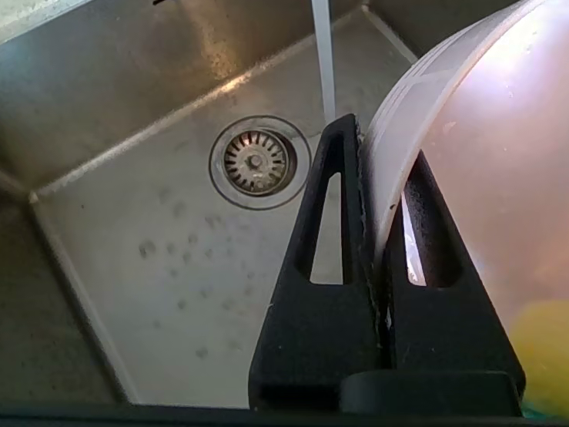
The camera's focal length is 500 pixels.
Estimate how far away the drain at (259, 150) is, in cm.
60.6
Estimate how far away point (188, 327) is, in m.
0.500
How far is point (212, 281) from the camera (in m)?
0.519
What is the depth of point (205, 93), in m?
0.590
